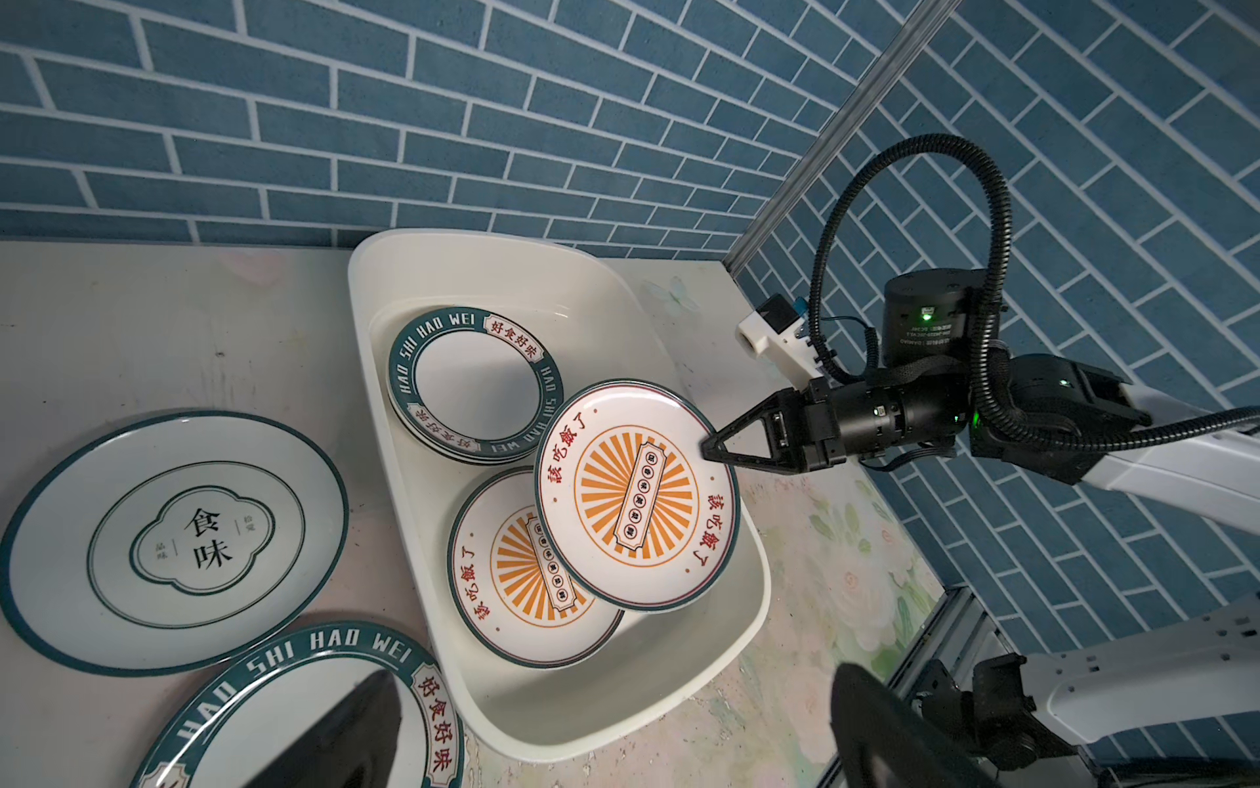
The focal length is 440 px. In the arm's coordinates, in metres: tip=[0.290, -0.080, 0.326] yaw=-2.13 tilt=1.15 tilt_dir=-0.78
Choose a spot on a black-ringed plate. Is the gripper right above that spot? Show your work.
Black-ringed plate: pixel (178, 539)
Where the gripper would land: (415, 753)
Error right in the image ~ -0.192 m
Error up in the image ~ 0.119 m
Image right, in the arm's axes = (cos(yaw), sin(yaw)) = (cos(-2.13), sin(-2.13)) = (-0.531, -0.848)
Image up, in the arm's axes = (-sin(yaw), cos(yaw)) = (0.848, -0.531)
Move = error right * image right + error up * image up = -0.192 * (-0.531, -0.848) + 0.119 * (0.848, -0.531) = (0.203, 0.100) m
Target = tip + move = (0.290, -0.080) + (0.203, 0.100) = (0.493, 0.020) m
Length of the move = sqrt(0.203**2 + 0.100**2) = 0.226 m
Lined up (within 0.02 m)? 0.226 >= 0.02, so no
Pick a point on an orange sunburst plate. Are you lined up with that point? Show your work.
Orange sunburst plate: pixel (634, 494)
Where the gripper would land: (415, 753)
Error right in the image ~ 0.112 m
Error up in the image ~ 0.158 m
Image right, in the arm's axes = (cos(yaw), sin(yaw)) = (cos(-2.13), sin(-2.13)) = (-0.531, -0.848)
Image up, in the arm's axes = (-sin(yaw), cos(yaw)) = (0.848, -0.531)
Move = error right * image right + error up * image up = 0.112 * (-0.531, -0.848) + 0.158 * (0.848, -0.531) = (0.075, -0.179) m
Target = tip + move = (0.290, -0.080) + (0.075, -0.179) = (0.365, -0.259) m
Length of the move = sqrt(0.075**2 + (-0.179)**2) = 0.194 m
Lined up (within 0.02 m)? 0.194 >= 0.02, so no
